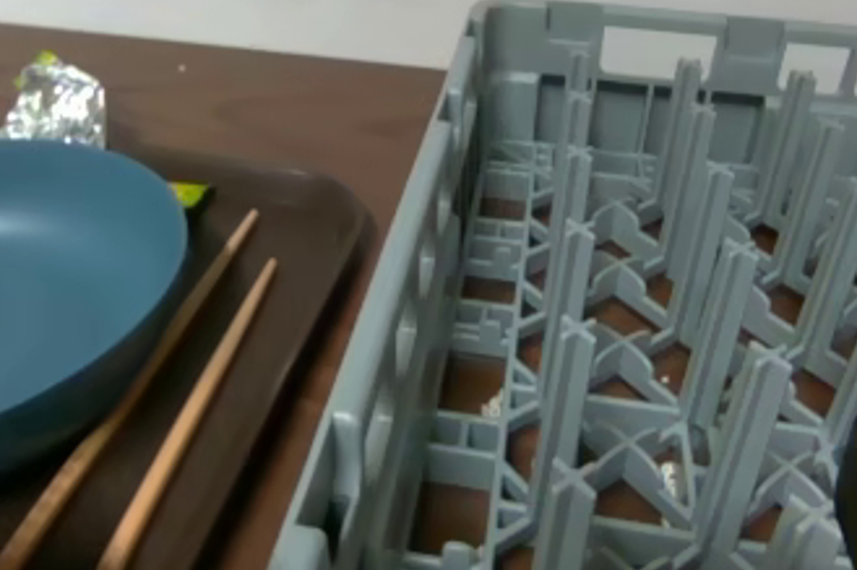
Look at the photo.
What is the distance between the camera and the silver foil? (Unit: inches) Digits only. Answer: 18.7
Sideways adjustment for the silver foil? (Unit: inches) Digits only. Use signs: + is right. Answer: -7.9
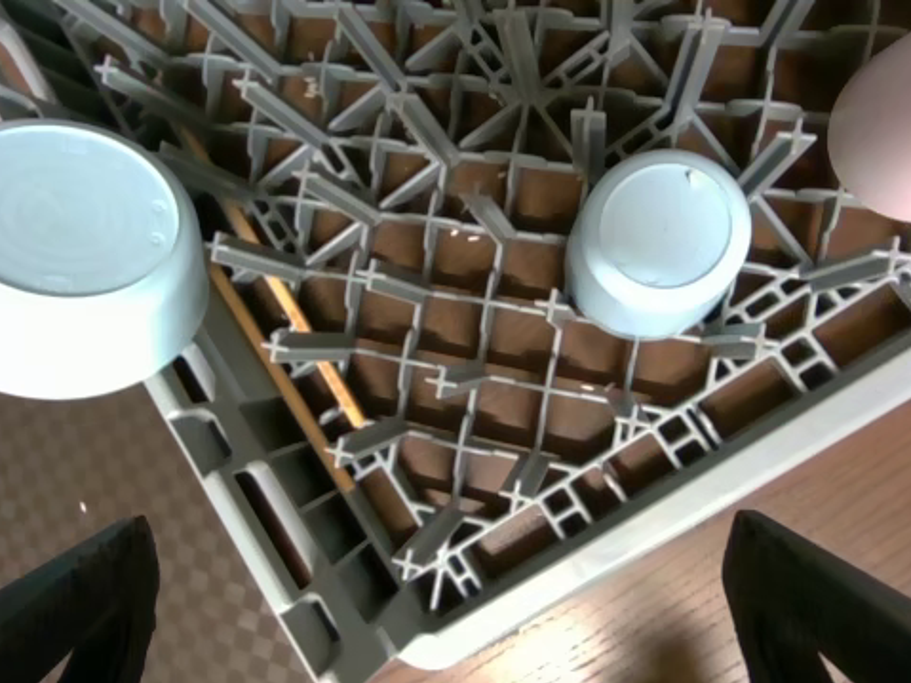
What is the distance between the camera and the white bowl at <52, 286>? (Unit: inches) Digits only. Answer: 8.7
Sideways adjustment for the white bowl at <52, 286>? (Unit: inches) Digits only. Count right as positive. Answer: -5.6
